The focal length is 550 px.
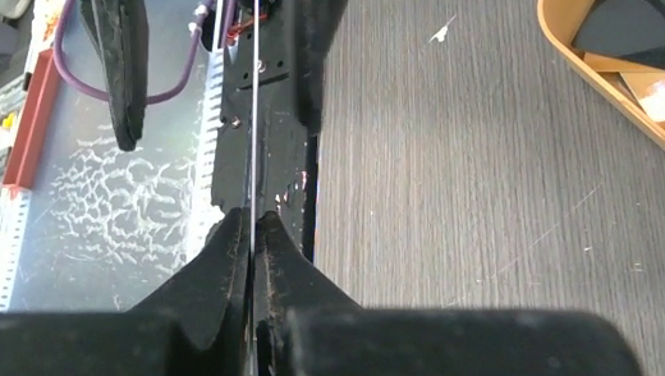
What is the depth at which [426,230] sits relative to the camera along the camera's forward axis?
35.3cm

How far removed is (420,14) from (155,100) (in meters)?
0.27

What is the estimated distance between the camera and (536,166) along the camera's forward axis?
0.32 m

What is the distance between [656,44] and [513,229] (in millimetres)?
116

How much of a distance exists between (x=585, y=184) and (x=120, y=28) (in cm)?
25.8

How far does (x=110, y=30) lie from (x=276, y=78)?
1.102ft

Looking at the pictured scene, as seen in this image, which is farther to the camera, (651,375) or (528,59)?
(528,59)

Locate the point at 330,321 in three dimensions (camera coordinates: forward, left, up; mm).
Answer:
(35, 0, -8)

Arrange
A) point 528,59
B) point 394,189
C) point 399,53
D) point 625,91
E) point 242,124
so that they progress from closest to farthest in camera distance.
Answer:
point 625,91
point 528,59
point 394,189
point 399,53
point 242,124

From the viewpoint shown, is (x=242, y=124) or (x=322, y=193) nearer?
(x=322, y=193)

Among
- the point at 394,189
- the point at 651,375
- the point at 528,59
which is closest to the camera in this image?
the point at 651,375

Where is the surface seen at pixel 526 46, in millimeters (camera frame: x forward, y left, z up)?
(343, -115, 85)

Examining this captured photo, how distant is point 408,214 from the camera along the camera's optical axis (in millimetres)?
362

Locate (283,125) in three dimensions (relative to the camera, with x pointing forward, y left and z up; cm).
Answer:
(44.8, 4.1, 5.1)

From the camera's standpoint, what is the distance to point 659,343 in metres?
0.27

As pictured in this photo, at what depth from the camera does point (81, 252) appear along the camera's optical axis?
57.8cm

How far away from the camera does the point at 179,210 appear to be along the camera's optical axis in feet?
1.62

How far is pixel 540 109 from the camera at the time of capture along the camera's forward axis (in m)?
0.33

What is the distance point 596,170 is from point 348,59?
194 millimetres

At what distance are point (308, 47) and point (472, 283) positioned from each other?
22.9 centimetres

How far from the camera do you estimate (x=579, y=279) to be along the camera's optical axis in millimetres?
297

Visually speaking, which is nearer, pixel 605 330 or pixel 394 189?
pixel 605 330

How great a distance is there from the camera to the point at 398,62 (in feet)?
1.30
